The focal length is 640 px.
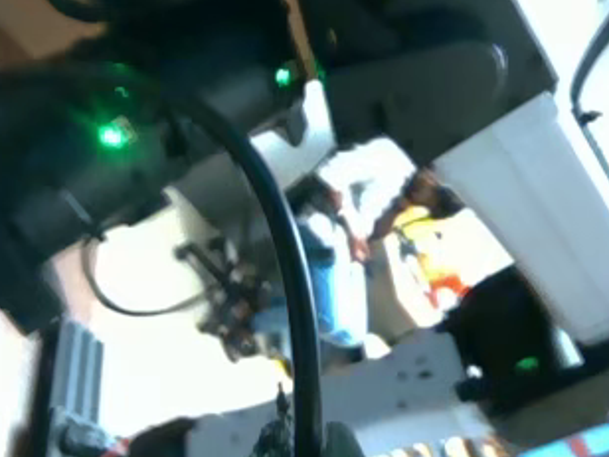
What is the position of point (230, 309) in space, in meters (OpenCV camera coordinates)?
(-0.350, 0.383, 3.057)

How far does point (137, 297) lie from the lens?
2.379m

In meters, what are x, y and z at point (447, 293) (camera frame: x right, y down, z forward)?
(0.759, 0.345, 3.390)

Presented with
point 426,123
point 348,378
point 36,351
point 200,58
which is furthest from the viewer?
point 36,351

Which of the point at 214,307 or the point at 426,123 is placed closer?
the point at 426,123

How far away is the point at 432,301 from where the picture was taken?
10.860ft

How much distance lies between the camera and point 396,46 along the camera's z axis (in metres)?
0.193

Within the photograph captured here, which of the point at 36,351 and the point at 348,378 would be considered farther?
the point at 36,351

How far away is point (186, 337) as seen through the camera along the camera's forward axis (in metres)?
2.567

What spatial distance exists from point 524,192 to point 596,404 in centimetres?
15.0

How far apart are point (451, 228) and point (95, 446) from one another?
9.015 feet

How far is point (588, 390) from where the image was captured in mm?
334

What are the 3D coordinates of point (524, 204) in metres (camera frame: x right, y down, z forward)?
(0.092, -0.010, 0.266)

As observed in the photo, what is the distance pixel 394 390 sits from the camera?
39.1 centimetres

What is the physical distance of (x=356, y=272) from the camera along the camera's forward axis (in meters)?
2.791

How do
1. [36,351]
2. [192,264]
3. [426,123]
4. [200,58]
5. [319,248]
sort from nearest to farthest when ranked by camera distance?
[200,58] → [426,123] → [36,351] → [319,248] → [192,264]

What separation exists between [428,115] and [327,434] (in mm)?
150

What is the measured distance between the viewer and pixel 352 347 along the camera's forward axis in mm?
2759

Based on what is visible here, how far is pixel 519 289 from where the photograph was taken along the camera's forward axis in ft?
1.227

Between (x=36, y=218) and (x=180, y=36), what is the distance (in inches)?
2.71

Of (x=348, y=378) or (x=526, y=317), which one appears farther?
(x=348, y=378)

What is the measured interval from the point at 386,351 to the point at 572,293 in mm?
133

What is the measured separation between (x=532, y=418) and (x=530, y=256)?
0.360ft
